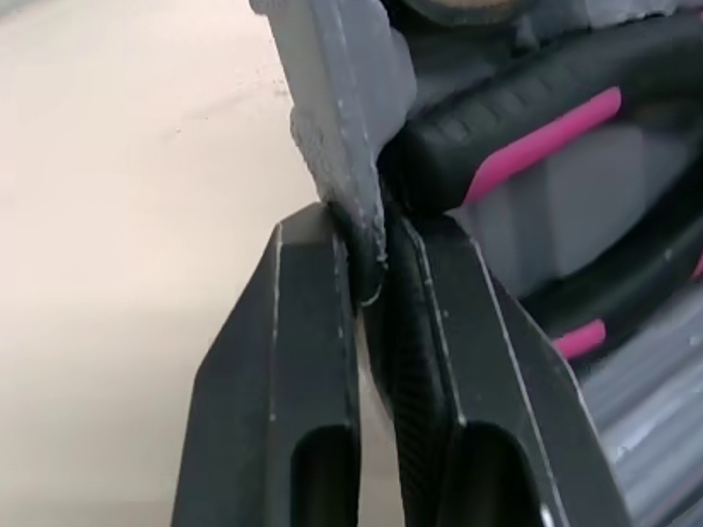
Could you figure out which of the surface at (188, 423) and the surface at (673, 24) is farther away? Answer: the surface at (673, 24)
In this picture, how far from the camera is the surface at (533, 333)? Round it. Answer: 0.07 m
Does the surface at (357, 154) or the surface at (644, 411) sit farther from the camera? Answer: the surface at (644, 411)
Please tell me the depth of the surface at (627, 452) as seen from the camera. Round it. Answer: 0.11 m
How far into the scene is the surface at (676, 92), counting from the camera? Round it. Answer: 0.10 m
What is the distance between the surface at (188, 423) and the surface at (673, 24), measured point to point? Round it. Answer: 0.09 m
